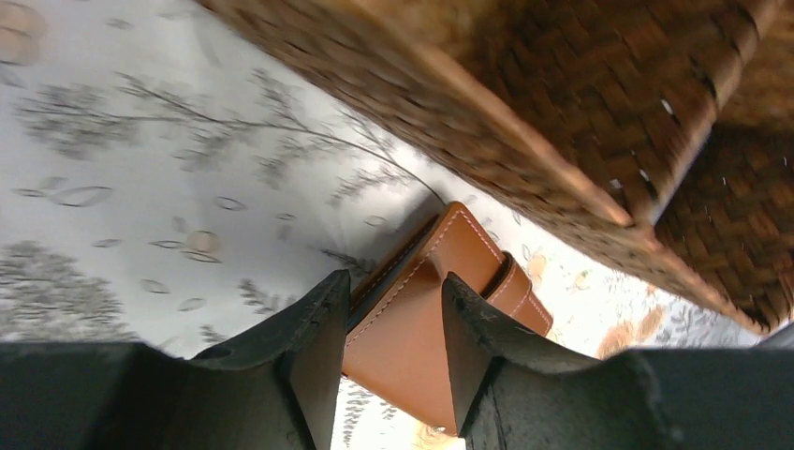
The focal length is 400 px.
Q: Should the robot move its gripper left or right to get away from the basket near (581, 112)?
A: left
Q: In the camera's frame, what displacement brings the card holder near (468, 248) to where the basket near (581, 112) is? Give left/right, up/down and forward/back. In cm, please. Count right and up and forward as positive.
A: (+2.4, +4.1, -4.8)
